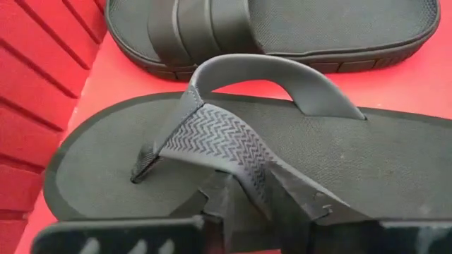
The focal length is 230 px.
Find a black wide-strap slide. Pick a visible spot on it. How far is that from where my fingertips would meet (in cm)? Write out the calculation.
Where the fingertips would meet: pixel (248, 169), depth ~ 11.0 cm
Black wide-strap slide: pixel (350, 35), depth ~ 16.6 cm
Ahead = object depth - fingertip depth = 16.6 - 11.0 = 5.6 cm
Right of the fingertips ~ 8.0 cm
Down from the fingertips ~ -8.8 cm
Total distance = sqrt(ahead**2 + right**2 + down**2) = sqrt(5.6**2 + 8.0**2 + (-8.8)**2) = 13.1 cm
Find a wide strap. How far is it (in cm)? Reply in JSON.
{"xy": [200, 30], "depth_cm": 14.6}
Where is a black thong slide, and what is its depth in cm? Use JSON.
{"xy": [135, 163], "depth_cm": 13.6}
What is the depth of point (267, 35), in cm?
17.2
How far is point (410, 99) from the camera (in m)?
0.17
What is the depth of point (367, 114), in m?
0.14
